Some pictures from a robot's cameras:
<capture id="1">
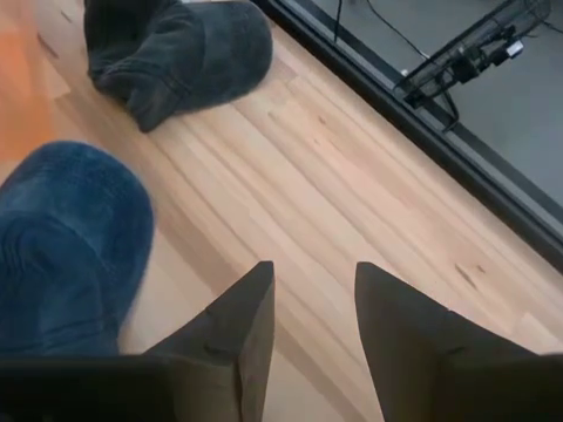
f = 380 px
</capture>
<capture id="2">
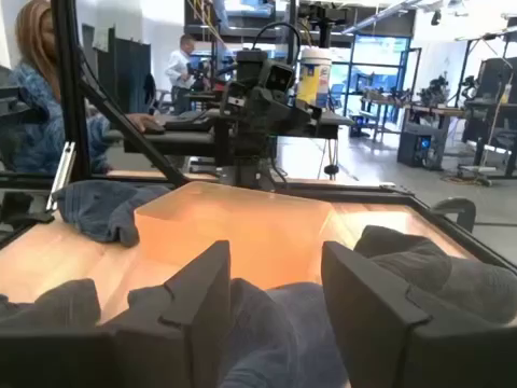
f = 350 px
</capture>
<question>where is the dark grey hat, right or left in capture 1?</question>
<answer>left</answer>
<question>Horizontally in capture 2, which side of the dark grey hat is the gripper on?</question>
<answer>left</answer>
